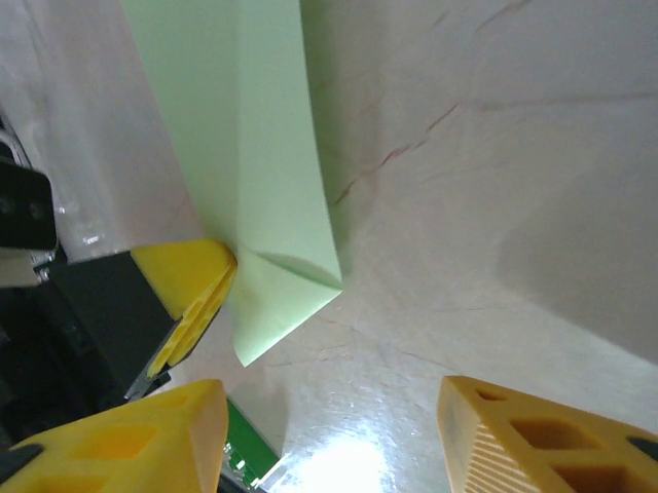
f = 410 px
Query: What's the distance from my viewpoint to the spot at pixel column 83, row 453?
Result: 0.063 m
Query: What's the distance from my viewpoint to the spot at pixel column 178, row 440?
Result: 0.066 m
Query: What's the distance from my viewpoint to the spot at pixel column 60, row 386?
Result: 0.158 m
Query: What's the distance from my viewpoint to the spot at pixel column 23, row 125?
Result: 0.366 m
